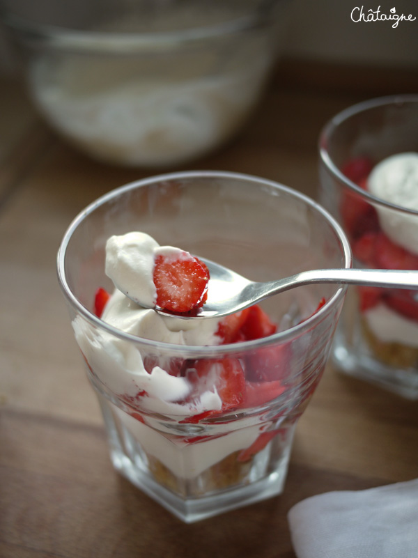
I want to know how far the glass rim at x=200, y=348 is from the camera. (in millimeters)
239 mm
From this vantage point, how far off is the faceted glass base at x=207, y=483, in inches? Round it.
11 in
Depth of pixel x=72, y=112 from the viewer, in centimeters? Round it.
42 cm
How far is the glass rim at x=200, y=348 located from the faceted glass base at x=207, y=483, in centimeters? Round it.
7 cm
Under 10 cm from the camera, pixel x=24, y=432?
no
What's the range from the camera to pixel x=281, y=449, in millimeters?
293 mm
